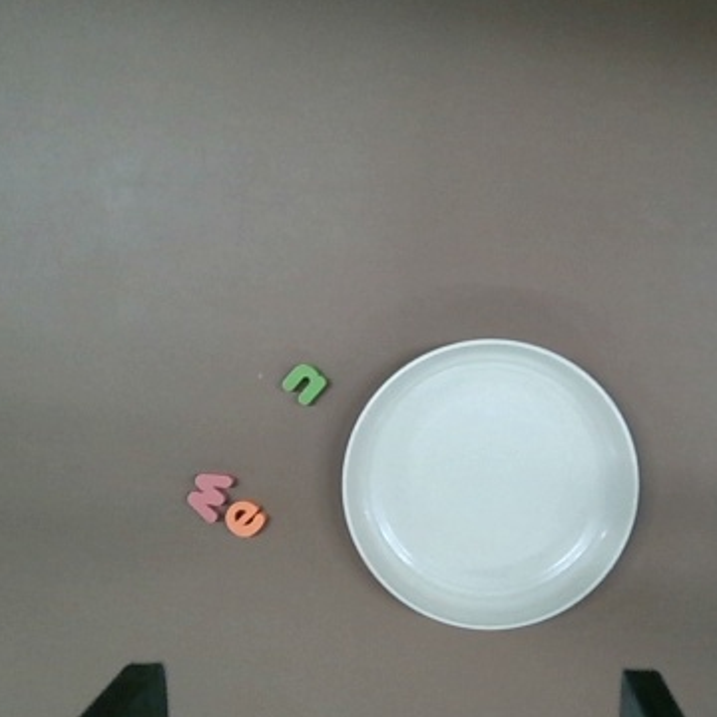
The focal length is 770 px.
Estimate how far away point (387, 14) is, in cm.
50.7
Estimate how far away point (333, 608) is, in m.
0.55
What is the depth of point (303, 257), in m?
0.52
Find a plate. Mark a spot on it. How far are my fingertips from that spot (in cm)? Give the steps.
Where the fingertips would meet: pixel (400, 686), depth ≈ 16.4 cm
Plate: pixel (492, 480), depth ≈ 53.4 cm
Ahead = object depth − fingertip depth = 53.4 − 16.4 = 37.0 cm
Right of the fingertips ≈ 4.0 cm
Down from the fingertips ≈ -0.8 cm
Distance = √(ahead² + right² + down²) = √(37.0² + 4.0² + (-0.8)²) = 37.2 cm
